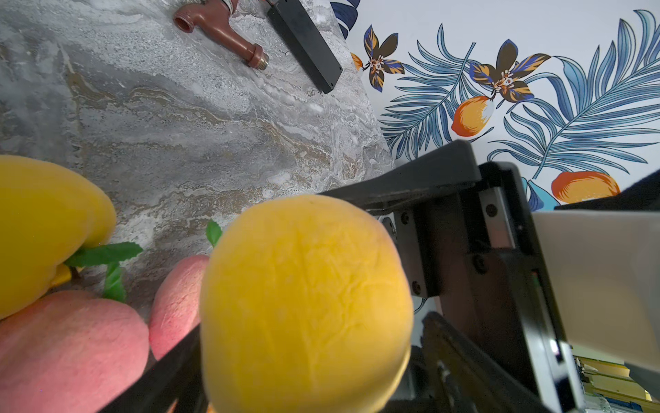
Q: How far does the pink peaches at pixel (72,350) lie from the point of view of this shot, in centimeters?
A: 12.1 cm
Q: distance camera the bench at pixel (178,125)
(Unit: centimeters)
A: 23.2 cm
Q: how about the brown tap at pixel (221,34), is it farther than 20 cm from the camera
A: yes
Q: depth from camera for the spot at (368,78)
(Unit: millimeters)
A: 592 mm
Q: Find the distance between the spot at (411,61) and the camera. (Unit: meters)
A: 0.526 m
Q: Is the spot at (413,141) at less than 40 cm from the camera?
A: no
